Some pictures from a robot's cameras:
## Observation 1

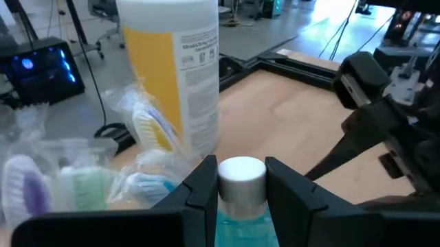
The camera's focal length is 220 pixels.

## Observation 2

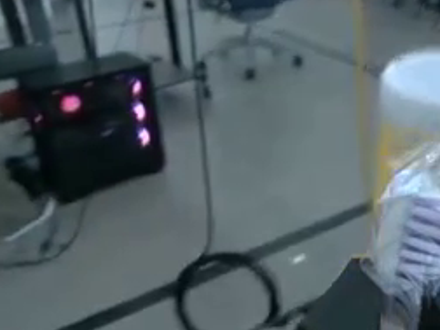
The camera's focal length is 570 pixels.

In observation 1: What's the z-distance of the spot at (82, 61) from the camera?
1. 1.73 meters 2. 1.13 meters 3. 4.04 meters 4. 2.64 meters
4
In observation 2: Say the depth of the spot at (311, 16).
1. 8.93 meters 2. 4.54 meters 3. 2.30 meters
2
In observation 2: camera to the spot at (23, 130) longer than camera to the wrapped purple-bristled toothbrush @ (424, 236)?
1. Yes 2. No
1
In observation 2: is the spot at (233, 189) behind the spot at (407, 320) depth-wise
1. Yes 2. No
1
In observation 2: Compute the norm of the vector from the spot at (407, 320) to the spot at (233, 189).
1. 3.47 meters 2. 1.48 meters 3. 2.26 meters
3
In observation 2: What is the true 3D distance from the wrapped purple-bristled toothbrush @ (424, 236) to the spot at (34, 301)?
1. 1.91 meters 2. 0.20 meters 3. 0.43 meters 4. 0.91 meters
1
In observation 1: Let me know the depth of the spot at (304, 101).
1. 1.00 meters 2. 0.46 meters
2
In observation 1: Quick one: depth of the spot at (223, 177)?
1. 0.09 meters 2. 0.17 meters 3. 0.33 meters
1
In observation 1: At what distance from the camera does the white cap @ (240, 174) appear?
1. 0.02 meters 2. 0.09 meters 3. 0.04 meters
2
